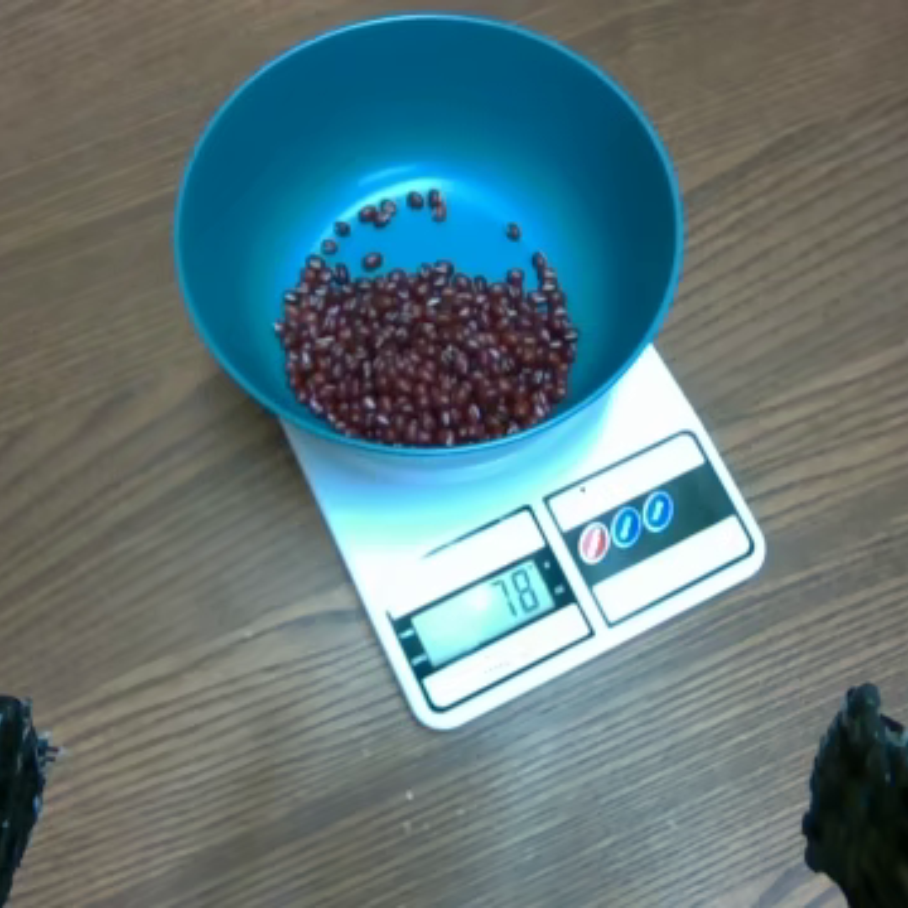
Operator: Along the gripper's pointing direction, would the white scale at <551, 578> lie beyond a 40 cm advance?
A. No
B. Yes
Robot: A
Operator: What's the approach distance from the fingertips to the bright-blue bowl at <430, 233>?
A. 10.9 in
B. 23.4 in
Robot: A
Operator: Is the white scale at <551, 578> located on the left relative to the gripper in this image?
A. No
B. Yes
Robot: A
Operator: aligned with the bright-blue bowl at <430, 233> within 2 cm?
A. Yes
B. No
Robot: A
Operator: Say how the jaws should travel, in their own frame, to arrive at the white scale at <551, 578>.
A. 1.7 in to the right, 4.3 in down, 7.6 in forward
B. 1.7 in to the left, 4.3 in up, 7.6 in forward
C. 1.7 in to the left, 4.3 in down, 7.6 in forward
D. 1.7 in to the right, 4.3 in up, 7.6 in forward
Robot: A
